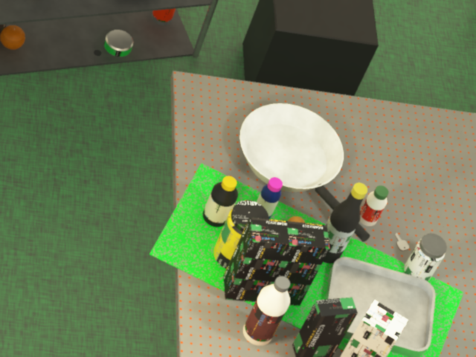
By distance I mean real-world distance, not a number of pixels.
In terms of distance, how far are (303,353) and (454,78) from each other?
2126 mm

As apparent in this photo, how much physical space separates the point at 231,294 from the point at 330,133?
1.705ft

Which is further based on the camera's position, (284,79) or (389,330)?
(284,79)

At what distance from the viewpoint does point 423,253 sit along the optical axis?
11.376 ft

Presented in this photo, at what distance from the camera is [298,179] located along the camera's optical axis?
362.9 centimetres

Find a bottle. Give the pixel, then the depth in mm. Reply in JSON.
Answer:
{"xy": [221, 201], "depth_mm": 3424}

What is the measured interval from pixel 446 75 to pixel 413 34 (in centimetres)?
18.5

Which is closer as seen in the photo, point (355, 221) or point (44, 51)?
point (355, 221)

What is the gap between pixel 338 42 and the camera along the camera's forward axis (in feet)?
15.59

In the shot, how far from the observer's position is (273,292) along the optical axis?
10.581ft

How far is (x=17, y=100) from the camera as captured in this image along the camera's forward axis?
4.73m

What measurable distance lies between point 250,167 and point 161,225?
1.01 m

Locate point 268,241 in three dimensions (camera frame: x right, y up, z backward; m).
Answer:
(0.060, -0.124, -3.230)

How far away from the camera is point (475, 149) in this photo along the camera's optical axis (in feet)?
12.56

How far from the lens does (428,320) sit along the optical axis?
3476mm

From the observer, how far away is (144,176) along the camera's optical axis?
4681mm

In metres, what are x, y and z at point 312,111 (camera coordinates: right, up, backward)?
(0.172, 0.155, -3.770)

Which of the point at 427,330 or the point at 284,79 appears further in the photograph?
the point at 284,79
